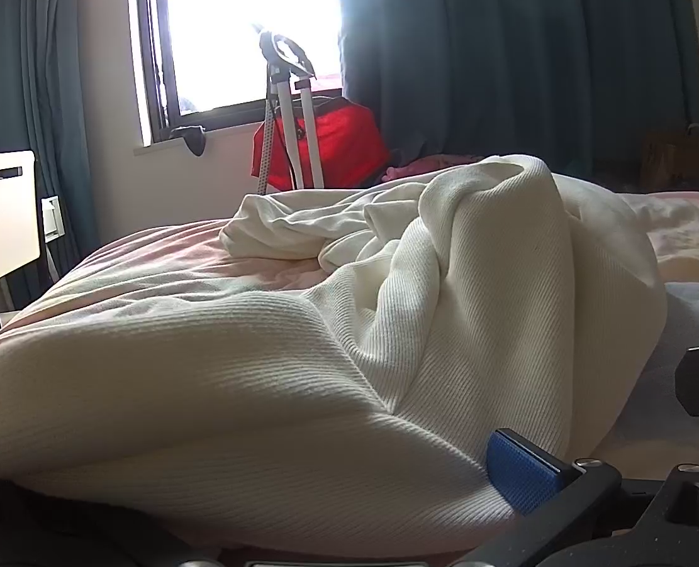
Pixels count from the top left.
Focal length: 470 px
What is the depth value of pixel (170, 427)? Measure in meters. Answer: Roughly 0.078 meters.
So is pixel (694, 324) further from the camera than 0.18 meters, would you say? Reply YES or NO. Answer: YES.
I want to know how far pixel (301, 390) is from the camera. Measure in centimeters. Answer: Roughly 9.6 centimeters.
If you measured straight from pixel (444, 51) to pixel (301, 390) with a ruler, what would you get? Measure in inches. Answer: Roughly 67.6 inches.
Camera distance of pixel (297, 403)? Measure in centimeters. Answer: Roughly 9.4 centimeters.
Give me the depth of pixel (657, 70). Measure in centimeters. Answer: Roughly 152.6 centimeters.
